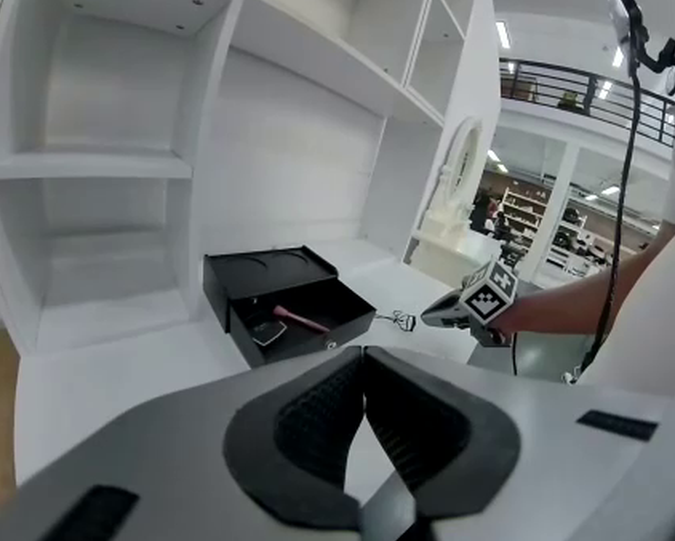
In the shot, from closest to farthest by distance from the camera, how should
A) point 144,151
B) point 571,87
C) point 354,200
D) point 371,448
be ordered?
point 371,448 → point 144,151 → point 354,200 → point 571,87

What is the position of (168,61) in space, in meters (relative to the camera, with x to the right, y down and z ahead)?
(-0.337, -0.375, 0.309)

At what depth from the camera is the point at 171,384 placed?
0.29 meters

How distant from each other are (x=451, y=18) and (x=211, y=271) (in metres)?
0.90

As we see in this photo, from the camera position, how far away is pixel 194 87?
10.75 inches

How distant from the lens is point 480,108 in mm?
1367

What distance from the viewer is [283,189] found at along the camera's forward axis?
657 mm

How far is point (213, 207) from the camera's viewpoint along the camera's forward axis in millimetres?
545

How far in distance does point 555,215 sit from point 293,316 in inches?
163.03

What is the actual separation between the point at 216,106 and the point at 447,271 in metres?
1.33

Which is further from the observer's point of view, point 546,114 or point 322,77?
point 546,114

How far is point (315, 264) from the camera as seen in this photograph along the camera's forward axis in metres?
0.55

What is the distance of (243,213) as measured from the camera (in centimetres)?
61.2

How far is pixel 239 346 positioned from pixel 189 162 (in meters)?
0.28

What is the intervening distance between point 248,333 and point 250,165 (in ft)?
1.39

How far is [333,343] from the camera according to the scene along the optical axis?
405 mm

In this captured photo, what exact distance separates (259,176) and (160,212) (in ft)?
0.83

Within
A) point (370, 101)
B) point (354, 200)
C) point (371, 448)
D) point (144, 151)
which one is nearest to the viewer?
point (371, 448)

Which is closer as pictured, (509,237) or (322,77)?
(322,77)

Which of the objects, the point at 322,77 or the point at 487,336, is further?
the point at 322,77

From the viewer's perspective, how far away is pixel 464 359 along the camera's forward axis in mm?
462

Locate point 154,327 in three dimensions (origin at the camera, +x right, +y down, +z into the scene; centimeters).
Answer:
(-29.9, 10.1, 35.5)

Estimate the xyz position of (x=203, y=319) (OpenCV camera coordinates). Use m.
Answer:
(-0.236, 0.091, 0.411)
